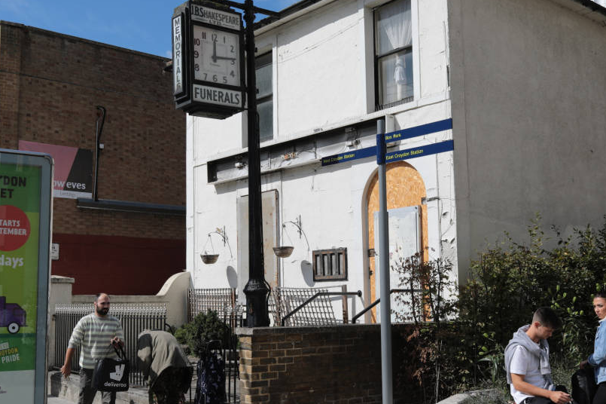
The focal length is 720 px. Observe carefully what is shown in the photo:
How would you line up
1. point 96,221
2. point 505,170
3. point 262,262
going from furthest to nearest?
point 96,221, point 505,170, point 262,262

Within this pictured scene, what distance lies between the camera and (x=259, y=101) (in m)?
15.7

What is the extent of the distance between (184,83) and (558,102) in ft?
23.3

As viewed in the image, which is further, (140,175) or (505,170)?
(140,175)

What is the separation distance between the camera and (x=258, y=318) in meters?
8.79

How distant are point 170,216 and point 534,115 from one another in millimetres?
14244

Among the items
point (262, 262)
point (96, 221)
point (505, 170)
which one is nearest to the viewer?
point (262, 262)

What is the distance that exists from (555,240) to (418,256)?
348 cm

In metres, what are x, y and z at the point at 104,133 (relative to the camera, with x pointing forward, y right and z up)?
(23.02, -6.33, 2.19)

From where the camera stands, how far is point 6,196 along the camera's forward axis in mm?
4204

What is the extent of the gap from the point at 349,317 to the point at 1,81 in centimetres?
1393

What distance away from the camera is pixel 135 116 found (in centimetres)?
2383

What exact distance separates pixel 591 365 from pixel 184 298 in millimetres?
11292

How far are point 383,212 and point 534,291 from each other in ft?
10.8

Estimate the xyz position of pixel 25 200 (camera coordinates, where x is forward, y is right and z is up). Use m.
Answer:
(4.27, -1.64, 0.01)

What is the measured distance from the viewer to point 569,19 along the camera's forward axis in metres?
14.0

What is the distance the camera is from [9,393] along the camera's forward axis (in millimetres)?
4102

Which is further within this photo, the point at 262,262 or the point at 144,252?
the point at 144,252

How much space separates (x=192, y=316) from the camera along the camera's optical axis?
53.1 feet

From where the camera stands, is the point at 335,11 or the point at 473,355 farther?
the point at 335,11

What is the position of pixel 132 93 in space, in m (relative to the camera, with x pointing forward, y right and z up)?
(23.81, -5.63, 3.55)

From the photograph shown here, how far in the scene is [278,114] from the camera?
48.8 feet

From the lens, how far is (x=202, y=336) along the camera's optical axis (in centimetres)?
1375
